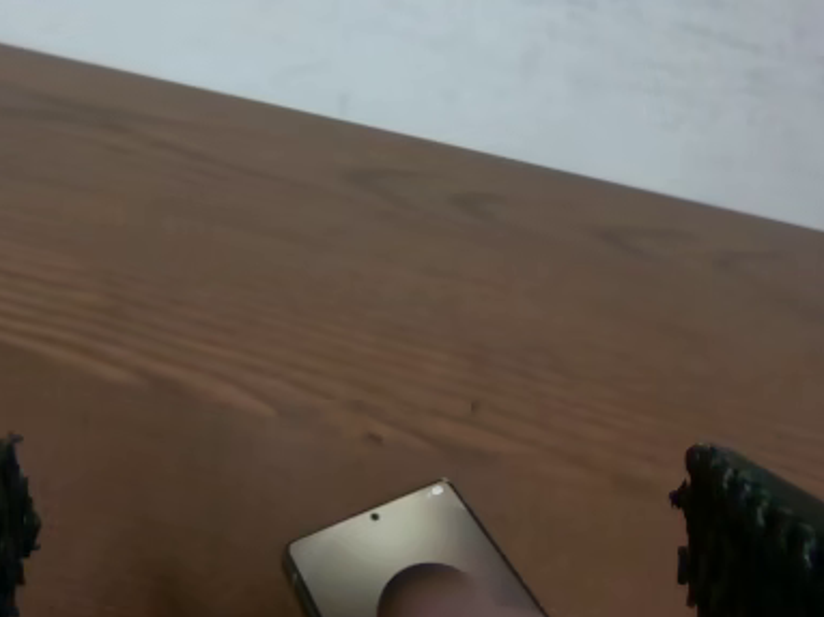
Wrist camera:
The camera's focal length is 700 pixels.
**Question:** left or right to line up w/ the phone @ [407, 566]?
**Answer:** right

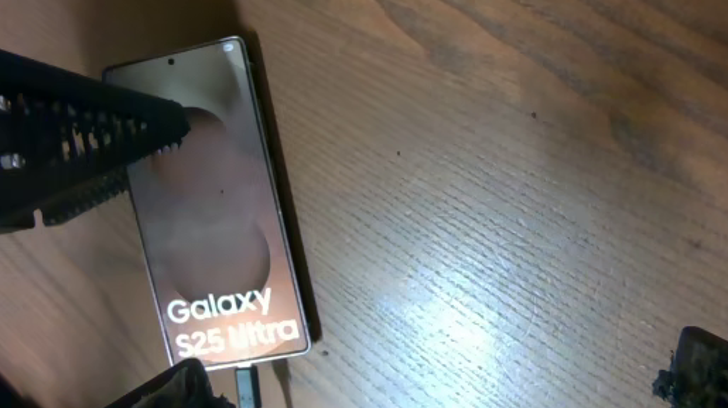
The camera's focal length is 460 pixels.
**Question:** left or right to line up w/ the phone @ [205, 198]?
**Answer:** left

